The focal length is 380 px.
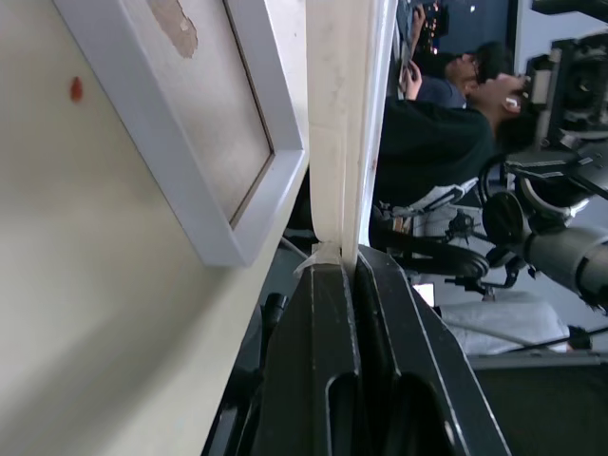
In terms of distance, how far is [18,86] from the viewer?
0.087 metres

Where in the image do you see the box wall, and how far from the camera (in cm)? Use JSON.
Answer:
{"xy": [180, 180], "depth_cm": 13.4}

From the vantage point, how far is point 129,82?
11.1cm

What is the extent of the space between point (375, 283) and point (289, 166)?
159 millimetres

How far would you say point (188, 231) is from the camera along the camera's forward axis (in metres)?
0.143

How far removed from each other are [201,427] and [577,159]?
258 millimetres

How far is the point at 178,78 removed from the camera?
0.134m

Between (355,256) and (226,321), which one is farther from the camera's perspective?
(226,321)

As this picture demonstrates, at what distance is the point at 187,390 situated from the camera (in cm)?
14.5

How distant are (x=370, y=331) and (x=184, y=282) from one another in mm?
97

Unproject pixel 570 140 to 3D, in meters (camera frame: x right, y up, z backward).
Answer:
(0.169, 0.054, -0.231)

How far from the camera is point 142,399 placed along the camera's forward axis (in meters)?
0.123

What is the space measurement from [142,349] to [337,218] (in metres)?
0.086

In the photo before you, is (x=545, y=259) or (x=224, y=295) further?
(x=545, y=259)

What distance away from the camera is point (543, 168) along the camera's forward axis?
237 millimetres

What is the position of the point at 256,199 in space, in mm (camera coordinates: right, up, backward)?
(-23, 14, -195)

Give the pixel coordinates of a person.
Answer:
(427, 123)

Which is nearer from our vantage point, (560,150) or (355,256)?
(355,256)

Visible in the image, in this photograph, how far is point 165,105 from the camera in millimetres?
118
